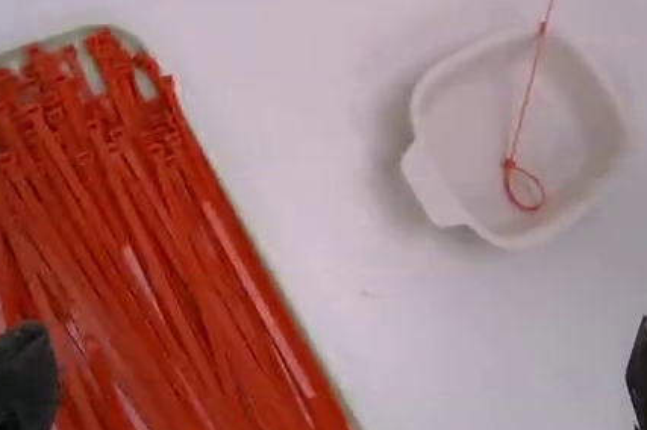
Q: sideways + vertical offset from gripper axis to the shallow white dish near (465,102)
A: 9.9 cm right / 11.1 cm down.
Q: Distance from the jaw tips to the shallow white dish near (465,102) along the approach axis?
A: 36.9 cm.
